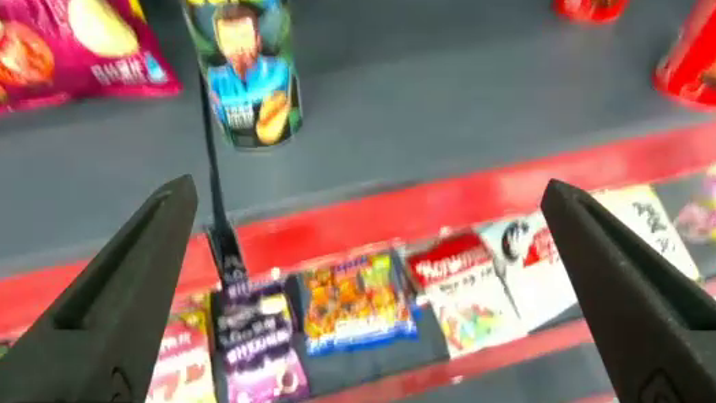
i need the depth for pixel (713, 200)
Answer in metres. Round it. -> approximately 0.75 metres
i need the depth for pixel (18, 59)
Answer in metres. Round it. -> approximately 0.33 metres
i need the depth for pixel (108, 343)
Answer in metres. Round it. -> approximately 0.08 metres
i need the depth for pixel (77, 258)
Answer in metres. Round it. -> approximately 0.27 metres
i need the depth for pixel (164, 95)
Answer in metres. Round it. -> approximately 0.38 metres
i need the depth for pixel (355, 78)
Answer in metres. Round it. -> approximately 0.39 metres
